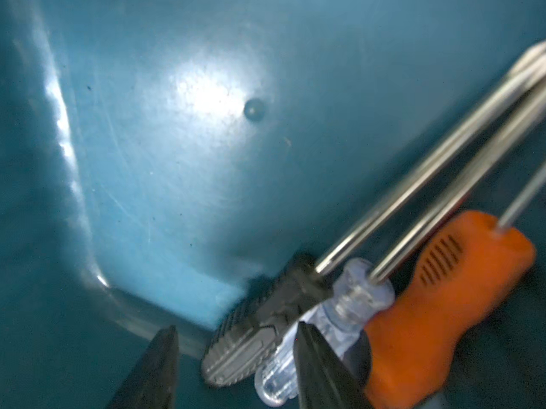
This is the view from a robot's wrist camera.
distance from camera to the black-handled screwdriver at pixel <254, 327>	111 millimeters.
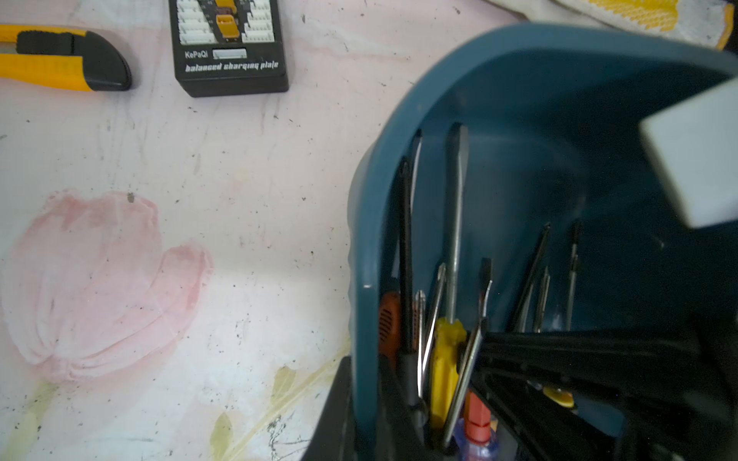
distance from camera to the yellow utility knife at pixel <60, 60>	156 millimeters.
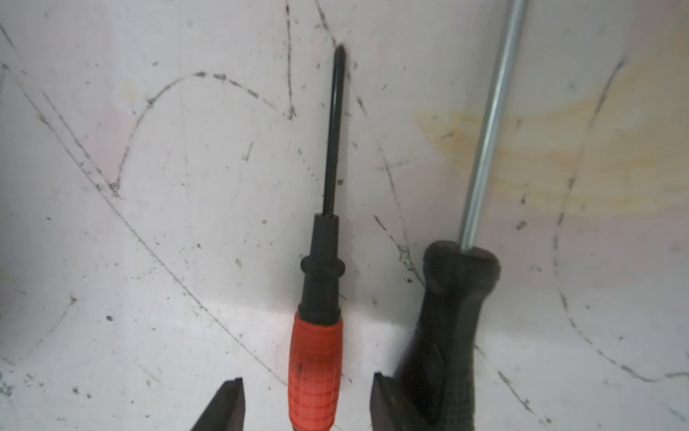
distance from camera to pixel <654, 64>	103 millimeters.
